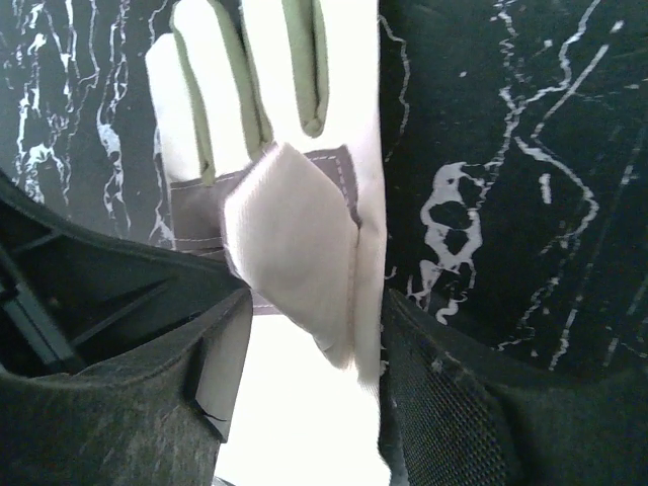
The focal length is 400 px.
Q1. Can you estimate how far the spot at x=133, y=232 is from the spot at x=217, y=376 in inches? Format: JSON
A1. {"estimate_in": 7.0}

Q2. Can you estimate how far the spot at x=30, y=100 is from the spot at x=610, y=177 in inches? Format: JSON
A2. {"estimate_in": 14.1}

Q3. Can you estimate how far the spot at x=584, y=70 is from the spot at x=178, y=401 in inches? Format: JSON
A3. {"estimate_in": 6.4}

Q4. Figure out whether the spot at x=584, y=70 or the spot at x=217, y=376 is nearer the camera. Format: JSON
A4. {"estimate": "spot at x=217, y=376"}

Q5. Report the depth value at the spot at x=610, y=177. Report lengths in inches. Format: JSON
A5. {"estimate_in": 5.4}

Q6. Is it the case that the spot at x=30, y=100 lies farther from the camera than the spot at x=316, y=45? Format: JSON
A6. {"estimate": true}

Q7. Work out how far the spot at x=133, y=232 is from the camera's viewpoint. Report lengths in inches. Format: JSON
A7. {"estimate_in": 9.8}

